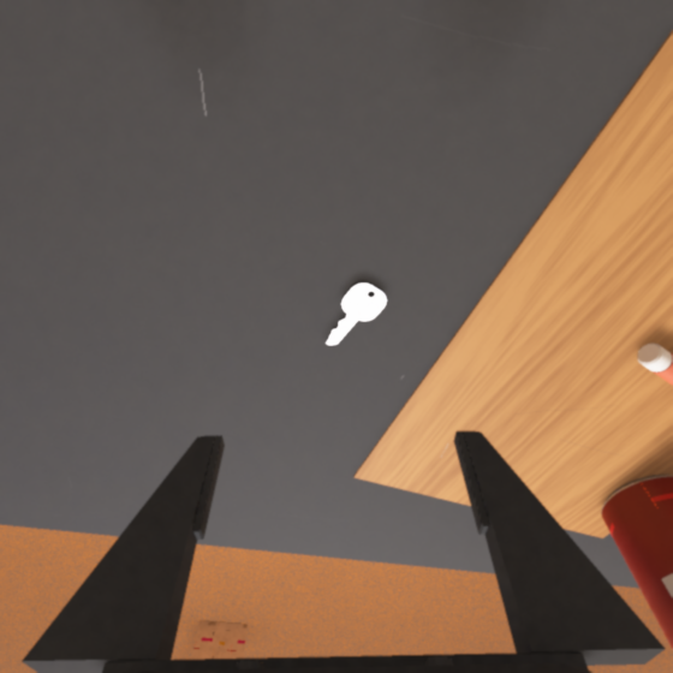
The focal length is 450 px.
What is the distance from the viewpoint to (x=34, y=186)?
18.5 cm

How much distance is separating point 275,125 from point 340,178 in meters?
0.032

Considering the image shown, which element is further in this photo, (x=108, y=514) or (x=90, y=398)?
(x=108, y=514)

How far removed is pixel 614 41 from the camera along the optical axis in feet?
0.518

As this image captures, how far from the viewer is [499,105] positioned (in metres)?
0.170

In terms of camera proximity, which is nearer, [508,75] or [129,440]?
[508,75]

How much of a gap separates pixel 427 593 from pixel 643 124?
246.8 cm

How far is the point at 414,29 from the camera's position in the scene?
6.10 inches

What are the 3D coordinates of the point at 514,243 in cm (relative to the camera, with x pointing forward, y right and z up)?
(20.4, 8.2, 4.3)

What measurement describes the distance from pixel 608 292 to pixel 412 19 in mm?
154

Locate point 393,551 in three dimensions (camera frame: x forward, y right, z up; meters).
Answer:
(0.369, 0.047, -0.178)

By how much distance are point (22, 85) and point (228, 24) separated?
0.080m

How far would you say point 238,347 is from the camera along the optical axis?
238mm

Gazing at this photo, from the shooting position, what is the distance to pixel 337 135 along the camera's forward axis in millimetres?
175

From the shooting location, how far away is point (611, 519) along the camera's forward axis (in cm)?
31.4

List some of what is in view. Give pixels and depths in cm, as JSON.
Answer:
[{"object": "key", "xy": [357, 308], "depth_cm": 22.0}]

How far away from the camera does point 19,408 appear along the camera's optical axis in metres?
0.262

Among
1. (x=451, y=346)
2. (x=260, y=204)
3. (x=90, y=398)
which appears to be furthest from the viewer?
(x=90, y=398)
